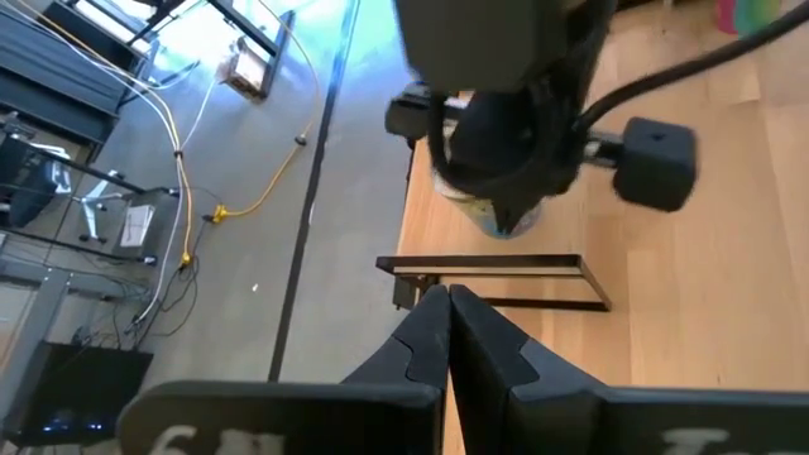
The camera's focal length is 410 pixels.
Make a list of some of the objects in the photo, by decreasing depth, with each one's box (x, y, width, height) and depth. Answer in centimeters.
black office chair: [0, 131, 123, 112]; 289.0 cm
black computer monitor: [3, 341, 150, 106]; 205.5 cm

